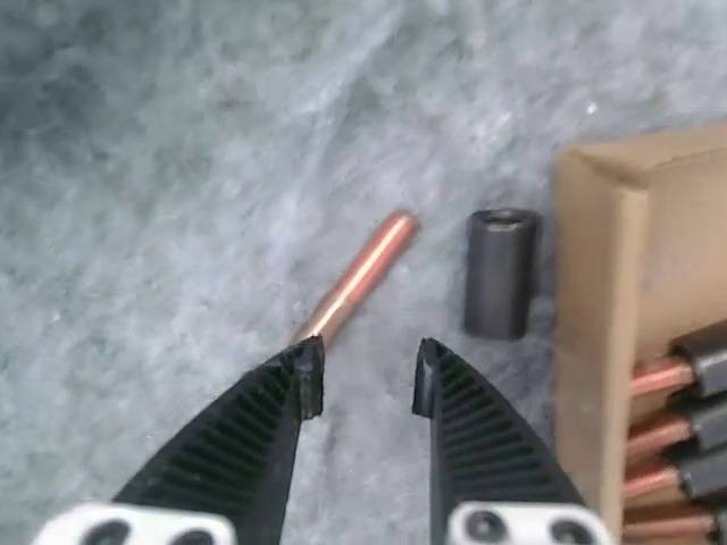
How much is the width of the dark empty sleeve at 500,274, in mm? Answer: 19
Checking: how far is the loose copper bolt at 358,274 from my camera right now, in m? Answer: 0.140
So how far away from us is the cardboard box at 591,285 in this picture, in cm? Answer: 12.2
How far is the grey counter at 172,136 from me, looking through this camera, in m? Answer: 0.128
